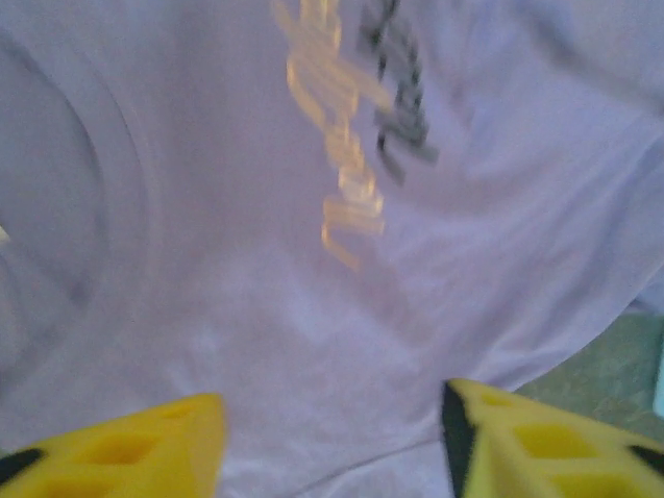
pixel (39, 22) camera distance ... 16.3 cm.
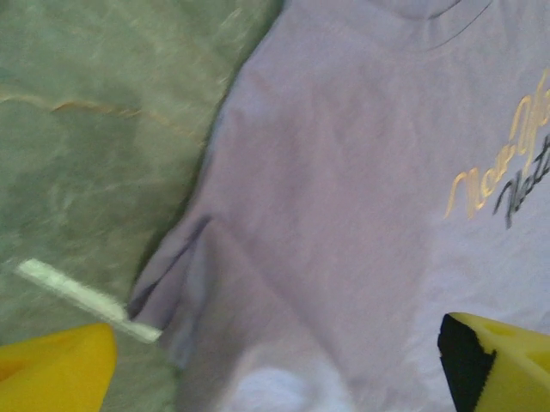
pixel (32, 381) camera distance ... 6.5 cm.
